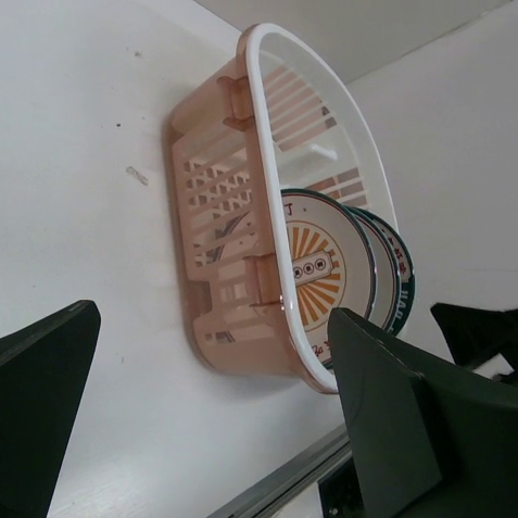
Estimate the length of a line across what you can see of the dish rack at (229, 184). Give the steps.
True size: about 36.0 cm
Edge pixels: (261, 24), (305, 381)
Size in pixels = sqrt((305 - 261)^2 + (381 - 24)^2) = 360 px
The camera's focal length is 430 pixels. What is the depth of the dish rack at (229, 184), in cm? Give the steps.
Distance from the camera = focal length * true size / size in pixels = 430 * 36.0 / 360 = 43.0 cm
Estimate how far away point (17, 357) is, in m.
0.095
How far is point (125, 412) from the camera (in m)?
0.411
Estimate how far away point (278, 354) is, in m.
0.392
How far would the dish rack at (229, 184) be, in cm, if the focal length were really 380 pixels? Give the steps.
Distance from the camera = focal length * true size / size in pixels = 380 * 36.0 / 360 = 38.0 cm
